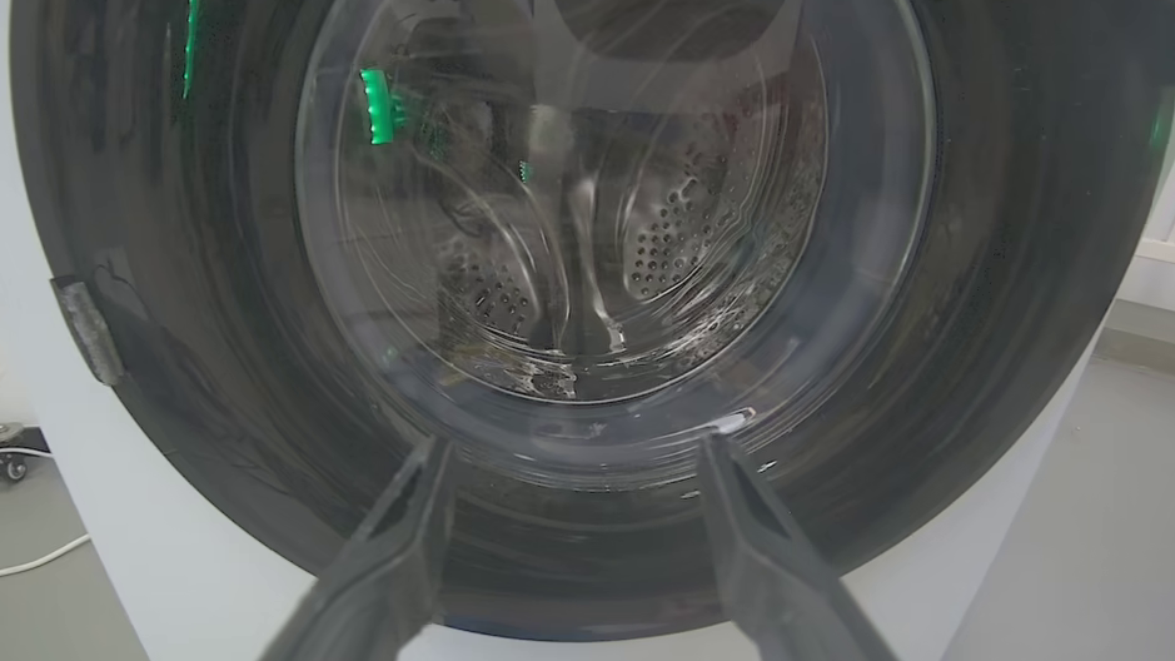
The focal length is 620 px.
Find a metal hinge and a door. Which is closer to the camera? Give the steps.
Metal hinge: at (86, 328), depth ≈ 25.4 cm
Door: at (573, 445), depth ≈ 38.3 cm
Compare the depths: 25.4 < 38.3
Closer to the camera: metal hinge
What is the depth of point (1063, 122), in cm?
26.6
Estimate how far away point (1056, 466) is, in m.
0.97
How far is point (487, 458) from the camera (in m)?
0.36
